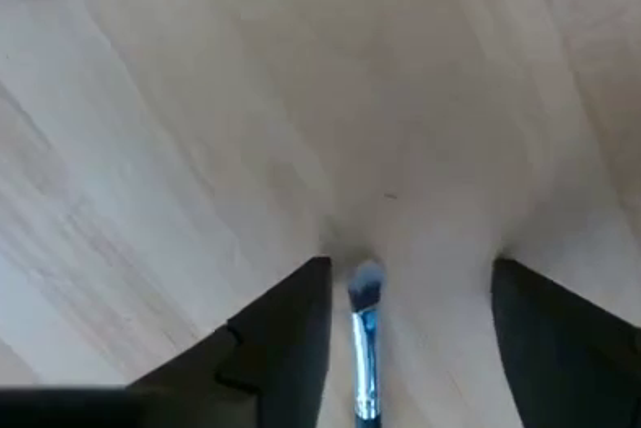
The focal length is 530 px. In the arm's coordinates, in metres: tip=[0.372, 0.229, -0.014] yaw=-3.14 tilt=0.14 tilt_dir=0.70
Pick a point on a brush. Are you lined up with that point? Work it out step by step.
Brush: at (366, 342)
Going straight down, the gripper lands at: (419, 280)
Offset right in the image ≈ -0.010 m
Offset up in the image ≈ -0.011 m
Image right, in the arm's axes = (cos(yaw), sin(yaw)) = (cos(-3.14), sin(-3.14)) = (-1.000, -0.002)
Image up, in the arm's axes = (-sin(yaw), cos(yaw)) = (0.002, -1.000)
Move = offset right × image right + offset up × image up = -0.010 × (-1.000, -0.002) + (-0.011) × (0.002, -1.000) = (0.010, 0.011) m
Target = tip + move = (0.372, 0.229) + (0.010, 0.011) = (0.382, 0.240) m
Length of the move = √(0.010² + 0.011²) = 0.015 m
Lined up (within 0.02 m)? 0.015 < 0.02, so yes
